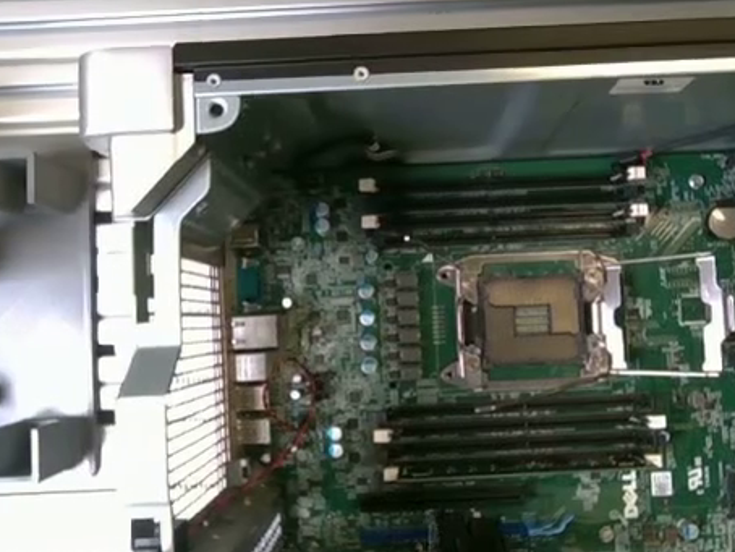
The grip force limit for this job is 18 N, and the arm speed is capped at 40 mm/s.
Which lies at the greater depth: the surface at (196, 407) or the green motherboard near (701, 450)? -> The green motherboard near (701, 450)
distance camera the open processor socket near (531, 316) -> 14.0 inches
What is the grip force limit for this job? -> 18 N
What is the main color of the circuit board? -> Green
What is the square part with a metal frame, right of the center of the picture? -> An empty CPU socket
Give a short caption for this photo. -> Inside an open Dell computer
